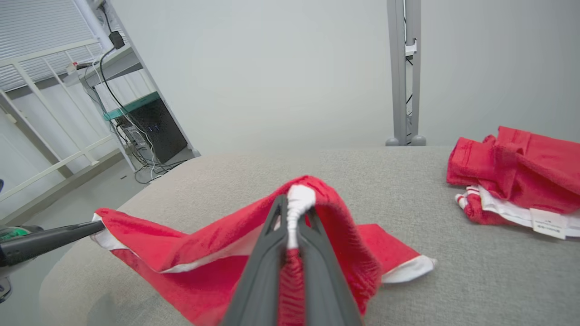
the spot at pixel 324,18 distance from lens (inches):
22.2
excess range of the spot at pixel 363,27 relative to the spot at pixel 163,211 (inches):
3.5
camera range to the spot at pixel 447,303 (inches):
7.0
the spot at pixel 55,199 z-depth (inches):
62.1
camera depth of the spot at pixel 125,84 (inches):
66.9
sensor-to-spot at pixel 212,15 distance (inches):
26.5
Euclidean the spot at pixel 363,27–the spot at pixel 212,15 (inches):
17.9
